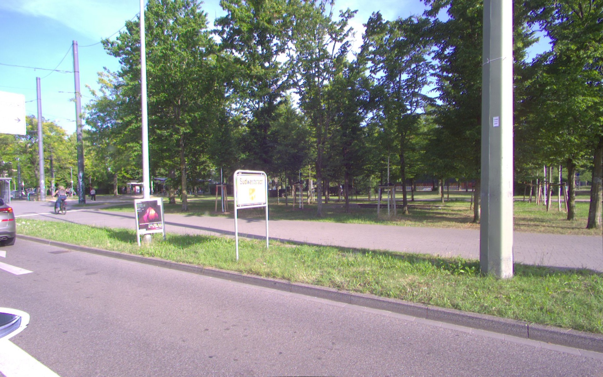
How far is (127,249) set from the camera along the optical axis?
7.82 metres

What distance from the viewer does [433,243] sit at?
725cm

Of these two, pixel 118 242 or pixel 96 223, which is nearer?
pixel 118 242

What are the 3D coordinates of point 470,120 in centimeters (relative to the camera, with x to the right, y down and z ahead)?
(514, -216, 937)

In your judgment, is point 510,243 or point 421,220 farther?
point 421,220

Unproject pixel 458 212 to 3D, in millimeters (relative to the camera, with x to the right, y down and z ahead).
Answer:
(7689, 858, 15136)

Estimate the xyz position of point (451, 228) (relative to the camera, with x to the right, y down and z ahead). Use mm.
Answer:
(4518, 1008, 9312)

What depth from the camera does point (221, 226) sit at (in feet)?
35.9

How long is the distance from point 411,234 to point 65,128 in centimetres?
5078

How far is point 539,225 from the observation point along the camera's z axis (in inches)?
381

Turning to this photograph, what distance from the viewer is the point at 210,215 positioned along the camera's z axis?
1458 cm

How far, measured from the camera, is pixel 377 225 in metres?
10.2

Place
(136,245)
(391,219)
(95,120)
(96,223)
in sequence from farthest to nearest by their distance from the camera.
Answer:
(95,120)
(96,223)
(391,219)
(136,245)

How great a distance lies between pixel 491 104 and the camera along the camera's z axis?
4615mm

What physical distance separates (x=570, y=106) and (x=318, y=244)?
6.59 meters

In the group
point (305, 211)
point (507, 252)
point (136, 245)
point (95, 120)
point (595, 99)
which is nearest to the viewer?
point (507, 252)

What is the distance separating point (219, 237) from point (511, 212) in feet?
22.0

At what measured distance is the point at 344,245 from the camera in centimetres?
716

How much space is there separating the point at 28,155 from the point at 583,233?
5368 centimetres

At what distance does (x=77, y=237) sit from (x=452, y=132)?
1245 centimetres

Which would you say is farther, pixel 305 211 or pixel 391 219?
pixel 305 211

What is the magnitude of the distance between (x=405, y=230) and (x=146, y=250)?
6853 millimetres

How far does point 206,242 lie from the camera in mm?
7969
